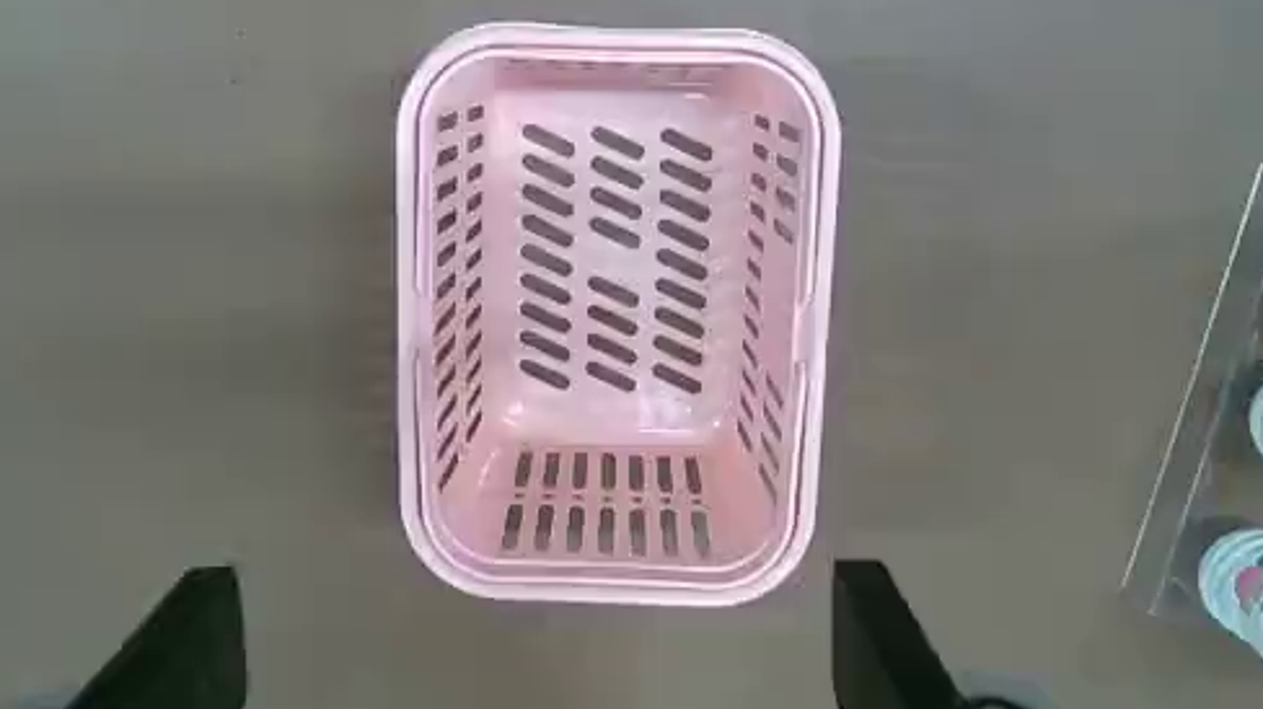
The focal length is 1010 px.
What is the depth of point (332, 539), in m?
0.647
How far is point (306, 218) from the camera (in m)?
0.612
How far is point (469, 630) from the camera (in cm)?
65.5
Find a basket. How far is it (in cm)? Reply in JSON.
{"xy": [617, 195], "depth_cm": 60.4}
